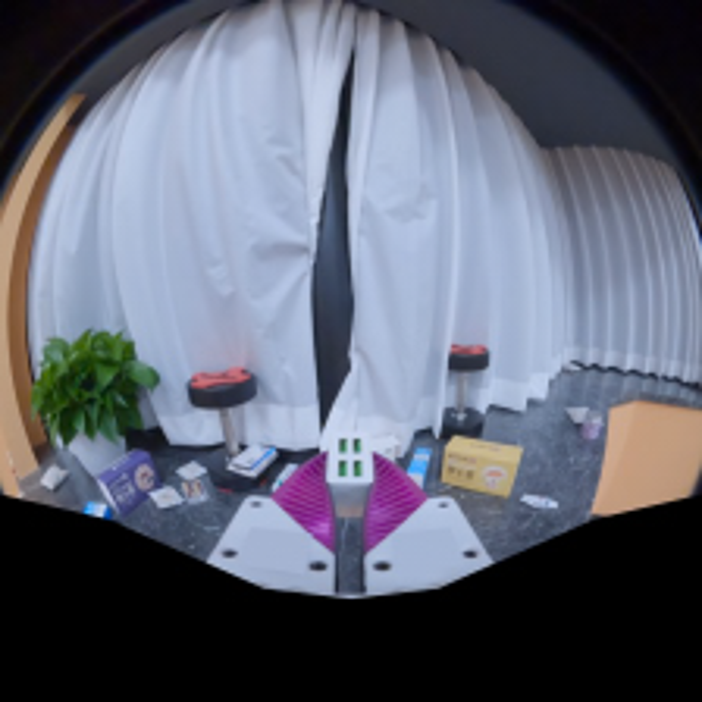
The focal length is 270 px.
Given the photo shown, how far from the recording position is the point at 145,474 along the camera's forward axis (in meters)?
0.46

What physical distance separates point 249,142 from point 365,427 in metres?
0.71

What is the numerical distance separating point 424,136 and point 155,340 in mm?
828

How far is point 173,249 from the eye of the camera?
0.49 meters

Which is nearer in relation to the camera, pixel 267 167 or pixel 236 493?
pixel 267 167

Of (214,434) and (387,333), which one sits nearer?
(387,333)

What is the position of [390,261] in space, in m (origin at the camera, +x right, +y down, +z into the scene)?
(0.085, -0.193, 0.575)

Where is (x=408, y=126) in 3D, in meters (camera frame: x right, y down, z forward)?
(0.136, -0.525, 0.471)

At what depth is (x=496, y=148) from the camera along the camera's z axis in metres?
0.66

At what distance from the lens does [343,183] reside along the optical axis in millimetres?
569

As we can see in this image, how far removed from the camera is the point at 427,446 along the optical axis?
726mm

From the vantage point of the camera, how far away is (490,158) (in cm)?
67.8

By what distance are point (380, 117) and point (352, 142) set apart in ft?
0.34

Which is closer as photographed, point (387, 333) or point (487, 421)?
point (387, 333)

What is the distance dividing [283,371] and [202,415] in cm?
28.8

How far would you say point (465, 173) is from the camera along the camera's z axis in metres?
0.66

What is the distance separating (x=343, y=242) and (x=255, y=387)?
0.38m

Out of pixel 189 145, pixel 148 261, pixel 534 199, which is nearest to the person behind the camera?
pixel 189 145

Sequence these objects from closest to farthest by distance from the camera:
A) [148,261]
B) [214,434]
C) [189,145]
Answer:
[189,145] < [148,261] < [214,434]

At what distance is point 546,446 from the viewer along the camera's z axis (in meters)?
0.61

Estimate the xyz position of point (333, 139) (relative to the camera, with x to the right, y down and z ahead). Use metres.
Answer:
(-0.041, -0.492, 0.499)

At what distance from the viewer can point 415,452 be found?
2.275 ft

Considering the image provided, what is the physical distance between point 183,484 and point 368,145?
933 millimetres
